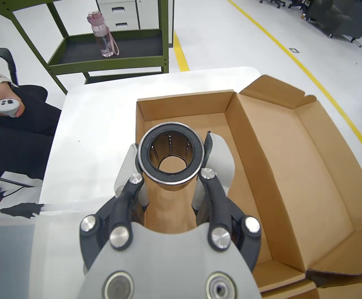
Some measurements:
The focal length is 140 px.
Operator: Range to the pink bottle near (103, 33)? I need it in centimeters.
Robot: Around 68.9 cm.
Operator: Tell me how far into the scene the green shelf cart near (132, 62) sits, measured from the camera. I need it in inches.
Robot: Around 27.6 in.
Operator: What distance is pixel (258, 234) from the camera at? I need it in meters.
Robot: The camera is 0.063 m from pixel (258, 234).
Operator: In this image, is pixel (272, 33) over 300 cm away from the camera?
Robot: no
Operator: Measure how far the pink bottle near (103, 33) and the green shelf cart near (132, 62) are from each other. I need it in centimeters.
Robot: 22.6 cm
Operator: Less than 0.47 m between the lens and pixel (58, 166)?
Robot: yes
